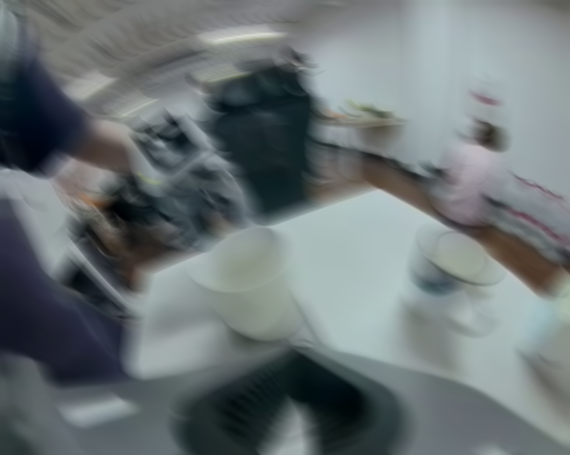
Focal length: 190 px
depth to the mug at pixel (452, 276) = 12.5 centimeters
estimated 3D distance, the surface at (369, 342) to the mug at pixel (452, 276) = 11.3 centimeters
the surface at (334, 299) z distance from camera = 23.4 centimeters
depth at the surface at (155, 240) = 202.0 centimeters
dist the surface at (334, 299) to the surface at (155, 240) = 238.1 centimeters
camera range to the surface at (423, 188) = 192.8 centimeters
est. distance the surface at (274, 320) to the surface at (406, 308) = 16.7 centimeters
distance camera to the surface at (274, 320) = 17.5 centimeters
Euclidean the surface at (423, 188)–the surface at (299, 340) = 244.5 centimeters
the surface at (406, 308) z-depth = 19.8 centimeters
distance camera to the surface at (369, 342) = 17.5 centimeters
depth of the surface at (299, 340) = 18.0 centimeters
